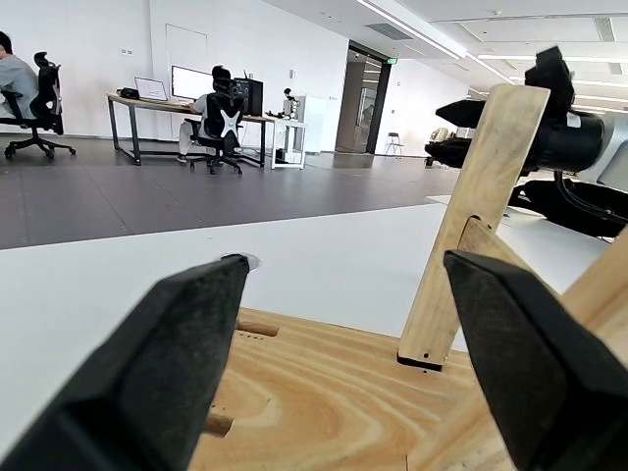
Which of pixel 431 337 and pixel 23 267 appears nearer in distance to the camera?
pixel 431 337

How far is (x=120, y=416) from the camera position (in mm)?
48

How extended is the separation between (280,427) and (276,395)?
0.022m

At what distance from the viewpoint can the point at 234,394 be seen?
0.665 ft

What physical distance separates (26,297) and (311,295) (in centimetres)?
27.5

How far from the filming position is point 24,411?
18.4 centimetres

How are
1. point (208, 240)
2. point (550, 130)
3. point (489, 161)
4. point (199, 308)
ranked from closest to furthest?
point (199, 308)
point (489, 161)
point (550, 130)
point (208, 240)

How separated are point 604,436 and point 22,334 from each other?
358 mm

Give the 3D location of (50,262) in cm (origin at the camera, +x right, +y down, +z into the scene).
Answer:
(-31.7, 1.4, 33.4)

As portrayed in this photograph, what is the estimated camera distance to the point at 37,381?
20.6 centimetres

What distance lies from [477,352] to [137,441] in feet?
0.252

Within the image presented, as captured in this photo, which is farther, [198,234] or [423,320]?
[198,234]

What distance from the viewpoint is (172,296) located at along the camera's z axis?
0.064 metres

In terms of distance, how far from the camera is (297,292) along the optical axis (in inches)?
14.00

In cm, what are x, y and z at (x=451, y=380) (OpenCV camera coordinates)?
(9.5, 10.3, 23.6)

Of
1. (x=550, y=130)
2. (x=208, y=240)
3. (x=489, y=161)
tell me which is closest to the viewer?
(x=489, y=161)

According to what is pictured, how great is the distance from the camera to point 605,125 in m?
0.276

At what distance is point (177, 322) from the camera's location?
63mm

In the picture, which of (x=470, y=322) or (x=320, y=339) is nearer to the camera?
(x=470, y=322)

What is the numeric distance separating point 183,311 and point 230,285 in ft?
0.070

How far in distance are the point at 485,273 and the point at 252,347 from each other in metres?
0.208

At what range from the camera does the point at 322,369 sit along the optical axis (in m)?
0.229

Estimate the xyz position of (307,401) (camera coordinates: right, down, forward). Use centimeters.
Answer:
(-1.6, 10.4, 20.3)
